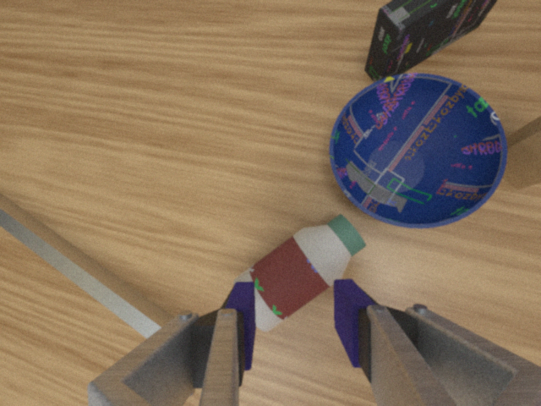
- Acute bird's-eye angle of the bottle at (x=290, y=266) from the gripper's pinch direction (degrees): 34
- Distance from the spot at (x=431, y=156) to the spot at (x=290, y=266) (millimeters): 145
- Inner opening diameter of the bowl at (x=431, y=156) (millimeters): 104
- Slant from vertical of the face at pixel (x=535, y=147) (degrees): 0
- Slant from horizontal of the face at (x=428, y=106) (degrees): 54
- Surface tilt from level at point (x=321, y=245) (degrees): 29
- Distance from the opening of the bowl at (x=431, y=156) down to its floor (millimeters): 43
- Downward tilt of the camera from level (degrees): 75
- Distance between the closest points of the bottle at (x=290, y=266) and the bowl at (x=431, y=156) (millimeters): 11
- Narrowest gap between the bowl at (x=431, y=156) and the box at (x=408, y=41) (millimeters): 19
